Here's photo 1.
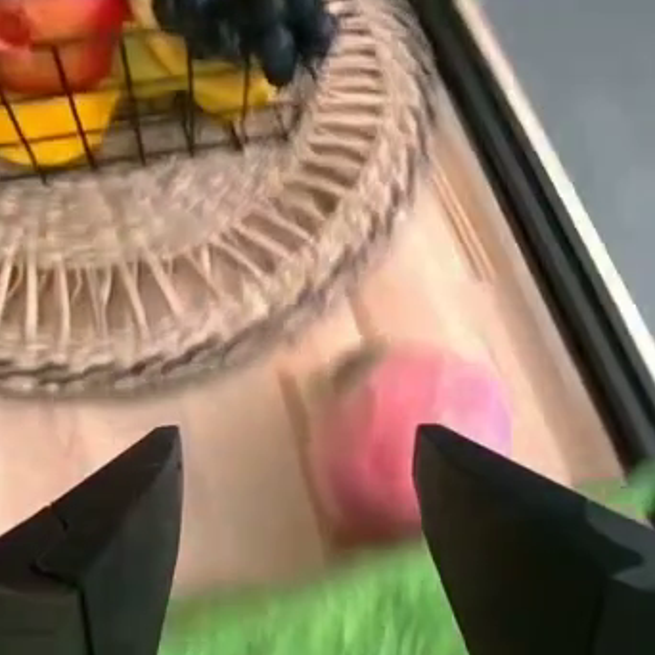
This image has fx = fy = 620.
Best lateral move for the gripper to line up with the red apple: left.
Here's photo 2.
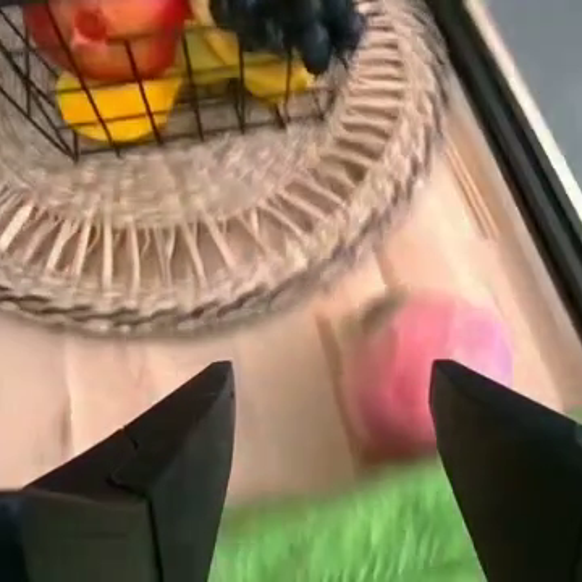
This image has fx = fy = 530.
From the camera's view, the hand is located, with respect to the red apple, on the right.
